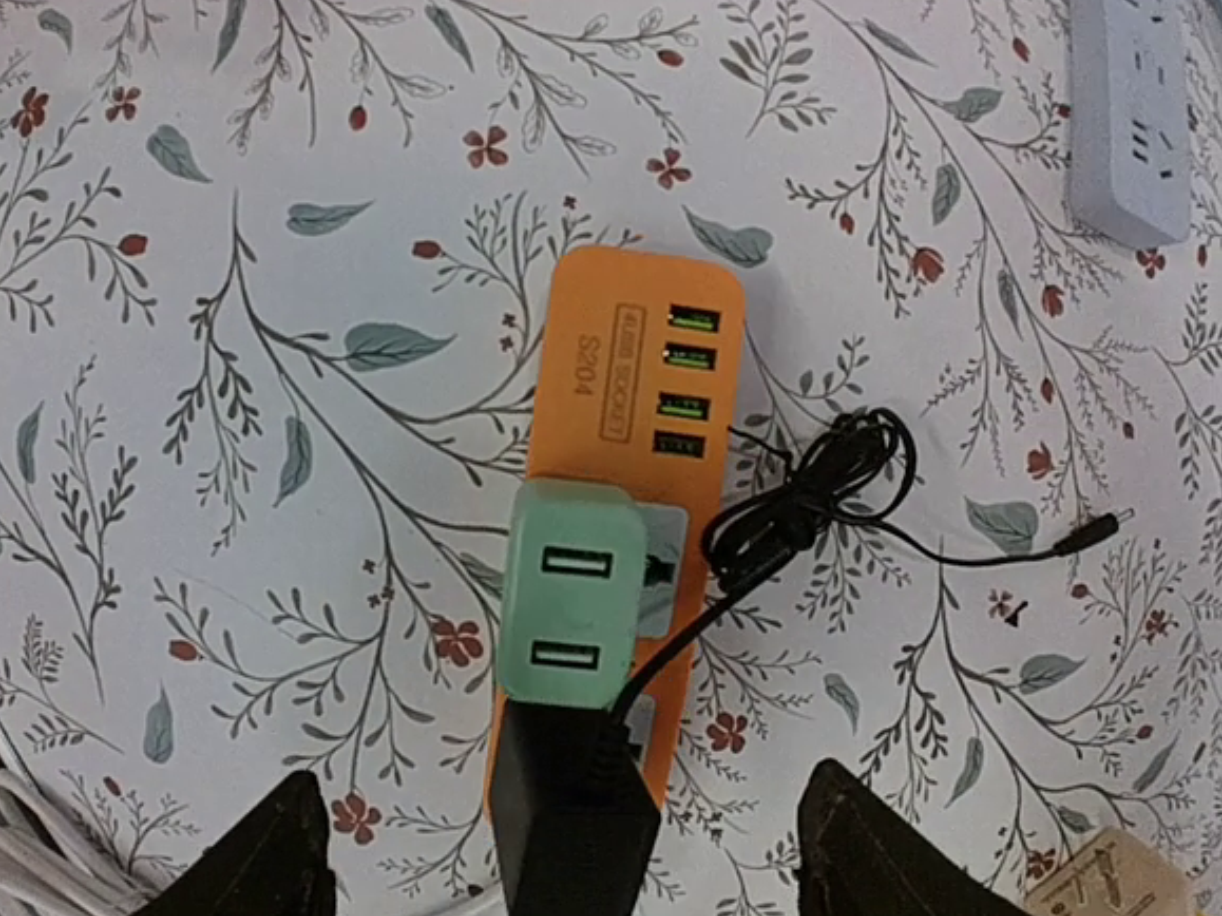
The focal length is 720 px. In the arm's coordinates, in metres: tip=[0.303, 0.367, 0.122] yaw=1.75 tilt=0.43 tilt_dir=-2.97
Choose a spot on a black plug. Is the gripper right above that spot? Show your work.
Black plug: at (577, 819)
Going straight down, the gripper lands at: (560, 711)
Gap right in the image ~ 0.002 m
Gap up in the image ~ -0.018 m
Image right, in the arm's axes = (cos(yaw), sin(yaw)) = (cos(1.75), sin(1.75)) = (-0.178, 0.984)
Image up, in the arm's axes = (-sin(yaw), cos(yaw)) = (-0.984, -0.178)
Move = gap right * image right + gap up * image up = 0.002 * (-0.178, 0.984) + (-0.018) * (-0.984, -0.178) = (0.017, 0.005) m
Goal = tip + move = (0.303, 0.367) + (0.017, 0.005) = (0.320, 0.372) m
Length of the move = sqrt(0.017**2 + 0.005**2) = 0.018 m
Lined up (within 0.02 m)? 0.018 < 0.02, so yes
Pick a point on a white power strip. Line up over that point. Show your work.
White power strip: at (1130, 93)
Going straight down, the gripper lands at: (560, 711)
Gap right in the image ~ 0.204 m
Gap up in the image ~ 0.166 m
Image right, in the arm's axes = (cos(yaw), sin(yaw)) = (cos(1.75), sin(1.75)) = (-0.178, 0.984)
Image up, in the arm's axes = (-sin(yaw), cos(yaw)) = (-0.984, -0.178)
Move = gap right * image right + gap up * image up = 0.204 * (-0.178, 0.984) + 0.166 * (-0.984, -0.178) = (-0.200, 0.171) m
Goal = tip + move = (0.303, 0.367) + (-0.200, 0.171) = (0.103, 0.538) m
Length of the move = sqrt((-0.200)**2 + 0.171**2) = 0.263 m
Already lined up (within 0.02 m)? 0.263 >= 0.02, so no
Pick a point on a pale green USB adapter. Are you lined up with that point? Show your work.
Pale green USB adapter: at (577, 535)
Going straight down, the gripper lands at: (560, 711)
Gap right in the image ~ 0.003 m
Gap up in the image ~ 0.035 m
Image right, in the arm's axes = (cos(yaw), sin(yaw)) = (cos(1.75), sin(1.75)) = (-0.178, 0.984)
Image up, in the arm's axes = (-sin(yaw), cos(yaw)) = (-0.984, -0.178)
Move = gap right * image right + gap up * image up = 0.003 * (-0.178, 0.984) + 0.035 * (-0.984, -0.178) = (-0.035, -0.003) m
Goal = tip + move = (0.303, 0.367) + (-0.035, -0.003) = (0.268, 0.364) m
Length of the move = sqrt((-0.035)**2 + (-0.003)**2) = 0.035 m
Lined up (within 0.02 m)? 0.035 >= 0.02, so no
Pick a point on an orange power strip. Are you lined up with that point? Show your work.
Orange power strip: at (642, 326)
Going straight down, the gripper lands at: (560, 711)
Gap right in the image ~ 0.021 m
Gap up in the image ~ 0.078 m
Image right, in the arm's axes = (cos(yaw), sin(yaw)) = (cos(1.75), sin(1.75)) = (-0.178, 0.984)
Image up, in the arm's axes = (-sin(yaw), cos(yaw)) = (-0.984, -0.178)
Move = gap right * image right + gap up * image up = 0.021 * (-0.178, 0.984) + 0.078 * (-0.984, -0.178) = (-0.080, 0.007) m
Goal = tip + move = (0.303, 0.367) + (-0.080, 0.007) = (0.223, 0.374) m
Length of the move = sqrt((-0.080)**2 + 0.007**2) = 0.080 m
Lined up (within 0.02 m)? 0.080 >= 0.02, so no
